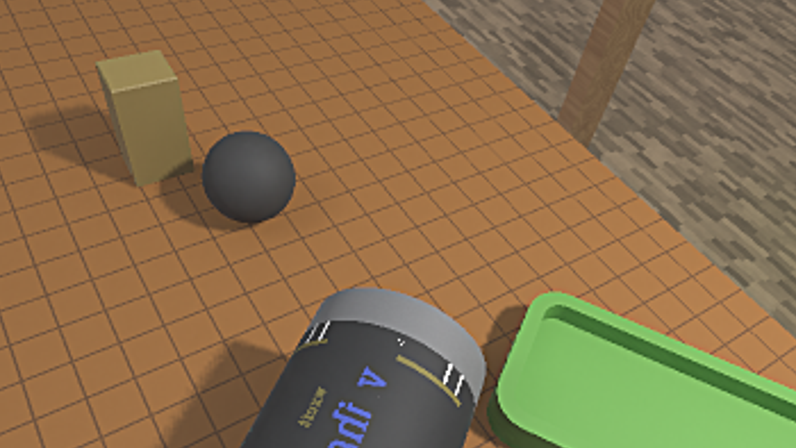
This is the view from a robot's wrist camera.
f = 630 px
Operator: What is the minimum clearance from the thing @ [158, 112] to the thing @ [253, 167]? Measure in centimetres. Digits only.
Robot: 1.8
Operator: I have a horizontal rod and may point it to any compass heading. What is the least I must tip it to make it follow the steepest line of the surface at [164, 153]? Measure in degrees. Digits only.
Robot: 90
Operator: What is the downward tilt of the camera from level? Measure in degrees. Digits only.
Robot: 46
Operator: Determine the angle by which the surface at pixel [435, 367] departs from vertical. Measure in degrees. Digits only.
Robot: 61
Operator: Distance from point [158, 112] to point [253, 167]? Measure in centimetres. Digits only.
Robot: 5.5
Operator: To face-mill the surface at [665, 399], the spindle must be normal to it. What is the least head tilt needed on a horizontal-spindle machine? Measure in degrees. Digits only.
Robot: 90
